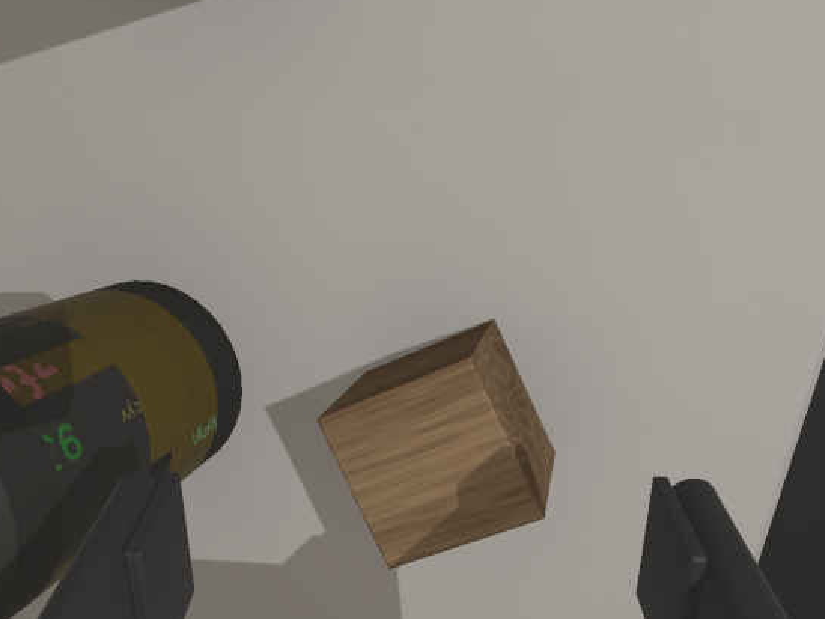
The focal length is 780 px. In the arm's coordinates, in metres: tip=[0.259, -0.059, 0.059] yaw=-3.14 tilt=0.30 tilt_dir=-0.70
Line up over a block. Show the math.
Block: pixel (441, 446)
Spot straight below the gripper: (463, 435)
Error right in the picture ≈ -0.004 m
Error up in the picture ≈ -0.003 m
Picture right, in the arm's axes = (cos(yaw), sin(yaw)) = (cos(-3.14), sin(-3.14)) = (-1.000, -0.002)
Picture up, in the arm's axes = (-sin(yaw), cos(yaw)) = (0.002, -1.000)
Move = error right × picture right + error up × picture up = -0.004 × (-1.000, -0.002) + (-0.003) × (0.002, -1.000) = (0.004, 0.003) m
Target = tip + move = (0.259, -0.059) + (0.004, 0.003) = (0.263, -0.056) m
Distance to move = √(0.004² + 0.003²) = 0.005 m
Lined up to begin with (within 0.02 m)? 0.005 < 0.02, so yes
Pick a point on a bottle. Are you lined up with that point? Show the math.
Bottle: pixel (65, 434)
Spot straight below the gripper: (463, 435)
Error right in the picture ≈ -0.074 m
Error up in the picture ≈ 0.005 m
Picture right, in the arm's axes = (cos(yaw), sin(yaw)) = (cos(-3.14), sin(-3.14)) = (-1.000, -0.002)
Picture up, in the arm's axes = (-sin(yaw), cos(yaw)) = (0.002, -1.000)
Move = error right × picture right + error up × picture up = -0.074 × (-1.000, -0.002) + 0.005 × (0.002, -1.000) = (0.074, -0.005) m
Target = tip + move = (0.259, -0.059) + (0.074, -0.005) = (0.333, -0.064) m
Distance to move = √(0.074² + (-0.005)²) = 0.074 m
Lined up (within 0.02 m)? 0.074 ≥ 0.02, so no
